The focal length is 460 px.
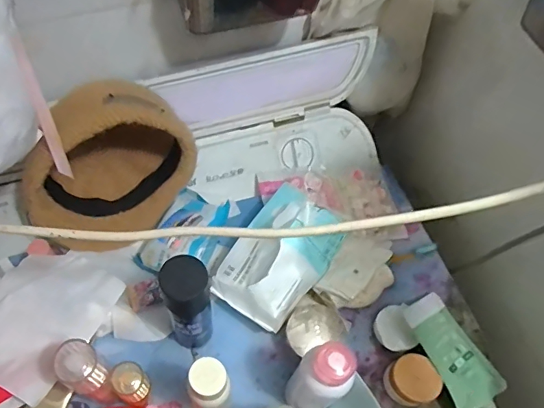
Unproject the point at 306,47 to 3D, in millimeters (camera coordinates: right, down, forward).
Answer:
(46, -228, 711)

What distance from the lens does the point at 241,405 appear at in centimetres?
57.6

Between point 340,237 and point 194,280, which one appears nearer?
point 194,280

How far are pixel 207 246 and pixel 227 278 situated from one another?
0.285 ft

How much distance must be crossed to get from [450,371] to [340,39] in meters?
0.473

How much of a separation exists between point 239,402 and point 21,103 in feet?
1.426

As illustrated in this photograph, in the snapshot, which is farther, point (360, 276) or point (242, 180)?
point (242, 180)

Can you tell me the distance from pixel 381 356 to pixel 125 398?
0.332 m

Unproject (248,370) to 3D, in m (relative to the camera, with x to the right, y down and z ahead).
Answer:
(-0.032, 0.220, 0.604)

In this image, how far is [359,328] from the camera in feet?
2.119

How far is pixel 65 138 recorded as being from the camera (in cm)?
50.3

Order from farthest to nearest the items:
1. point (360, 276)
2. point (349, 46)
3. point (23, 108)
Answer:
point (349, 46), point (360, 276), point (23, 108)

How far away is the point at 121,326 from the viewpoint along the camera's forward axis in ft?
1.949

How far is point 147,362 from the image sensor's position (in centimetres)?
59.7

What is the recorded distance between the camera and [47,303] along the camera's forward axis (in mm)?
553

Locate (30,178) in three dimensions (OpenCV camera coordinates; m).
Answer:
(-0.297, -0.032, 0.531)

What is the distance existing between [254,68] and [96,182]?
0.974ft

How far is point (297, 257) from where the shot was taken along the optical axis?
60.3 centimetres

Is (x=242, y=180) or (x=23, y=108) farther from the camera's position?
(x=242, y=180)

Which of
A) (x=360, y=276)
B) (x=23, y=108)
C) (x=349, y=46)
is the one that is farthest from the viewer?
(x=349, y=46)

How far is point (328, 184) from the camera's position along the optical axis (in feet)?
2.411

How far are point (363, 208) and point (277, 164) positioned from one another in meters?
0.150

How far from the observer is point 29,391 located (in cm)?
48.3
